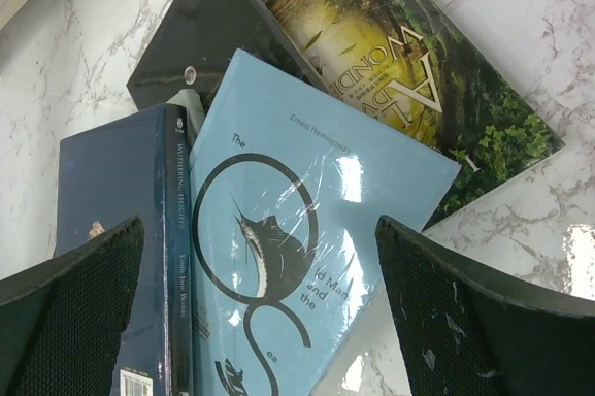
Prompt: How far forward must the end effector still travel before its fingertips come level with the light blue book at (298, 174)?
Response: 6.5 cm

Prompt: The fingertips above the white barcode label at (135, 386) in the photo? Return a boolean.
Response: true

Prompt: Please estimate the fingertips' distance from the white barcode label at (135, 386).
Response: 17.8 cm

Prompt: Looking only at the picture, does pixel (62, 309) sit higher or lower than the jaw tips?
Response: lower

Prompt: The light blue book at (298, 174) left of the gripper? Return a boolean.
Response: false

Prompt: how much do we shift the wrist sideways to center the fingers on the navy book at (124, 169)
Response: left by 9.5 cm

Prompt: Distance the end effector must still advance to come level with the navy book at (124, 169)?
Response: 10.4 cm

